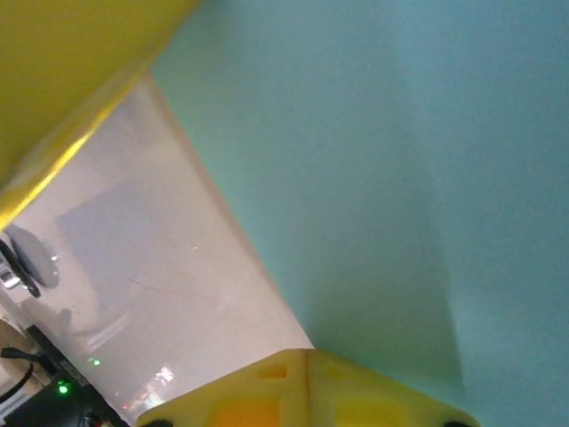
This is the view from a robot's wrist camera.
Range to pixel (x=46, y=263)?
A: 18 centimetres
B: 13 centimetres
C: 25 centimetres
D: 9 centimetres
C
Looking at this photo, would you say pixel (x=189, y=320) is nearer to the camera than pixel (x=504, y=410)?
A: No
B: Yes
A
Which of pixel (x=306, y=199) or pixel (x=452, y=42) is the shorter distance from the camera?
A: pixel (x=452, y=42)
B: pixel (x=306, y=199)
A
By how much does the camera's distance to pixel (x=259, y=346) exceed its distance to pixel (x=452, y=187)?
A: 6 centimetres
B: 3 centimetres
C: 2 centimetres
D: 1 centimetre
A
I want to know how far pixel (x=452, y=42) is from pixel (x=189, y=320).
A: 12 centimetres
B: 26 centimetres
A
